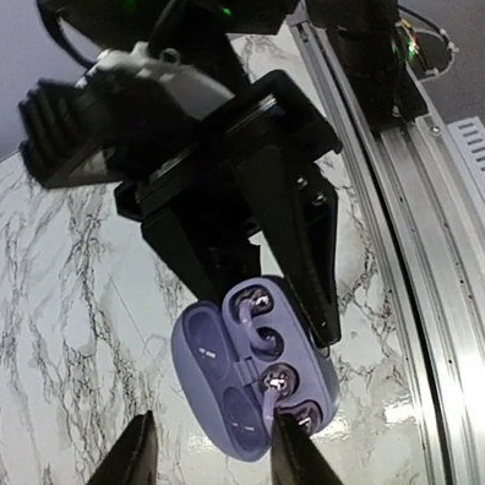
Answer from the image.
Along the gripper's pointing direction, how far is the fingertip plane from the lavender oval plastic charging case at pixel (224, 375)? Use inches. ~1.7 inches.
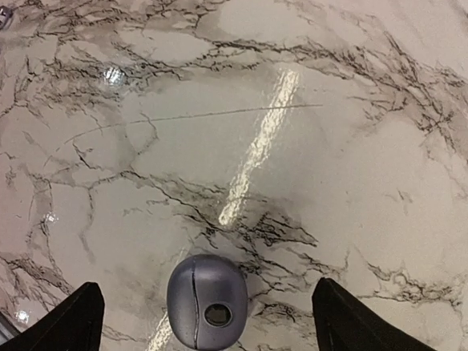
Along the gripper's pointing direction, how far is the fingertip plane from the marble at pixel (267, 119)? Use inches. ~3.9 inches.
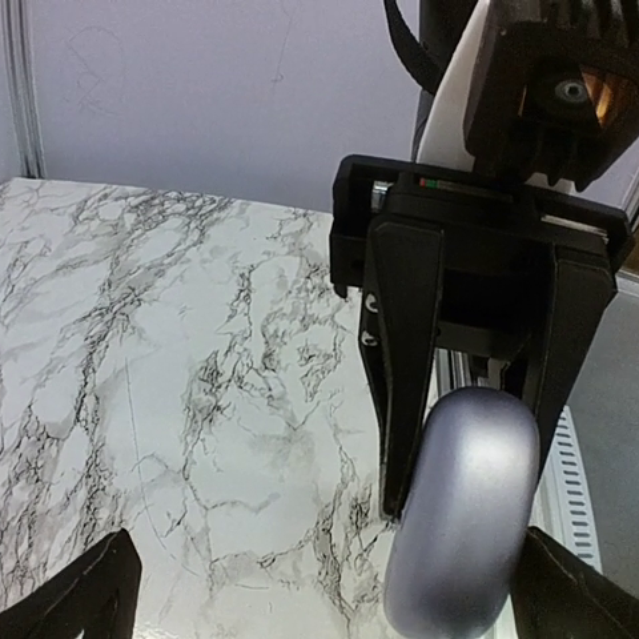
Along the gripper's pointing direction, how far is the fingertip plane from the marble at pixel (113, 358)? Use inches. ~11.0 inches.
